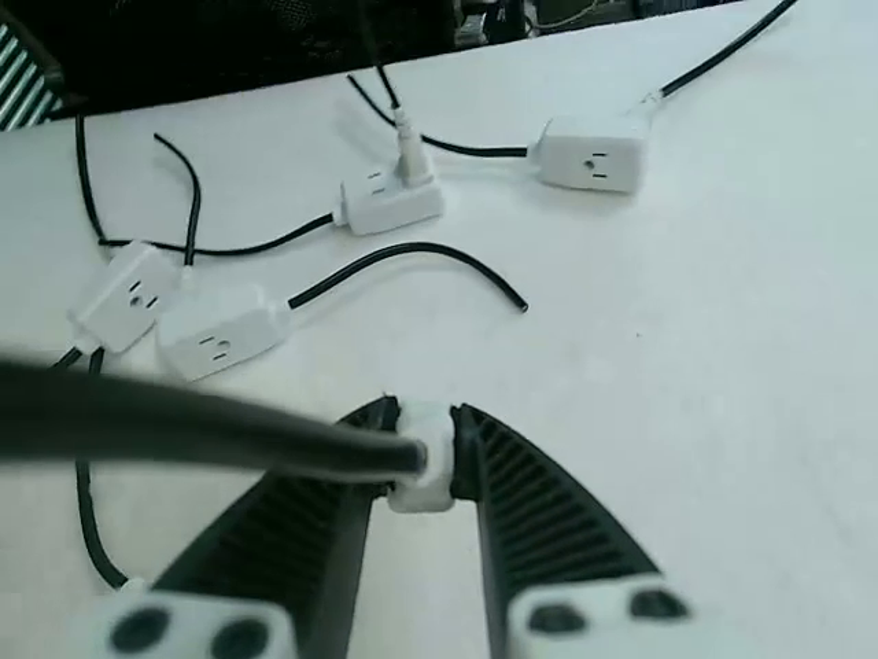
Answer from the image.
Input: Do you know how wide the end socket at column 590, row 154 is, in mm?
Output: 31 mm
Input: Length of the end socket at column 590, row 154 (longest side), in mm?
Output: 47 mm
Input: checking depth order, the white plug or the filled socket at column 391, row 202 nearer the camera?
Output: The white plug
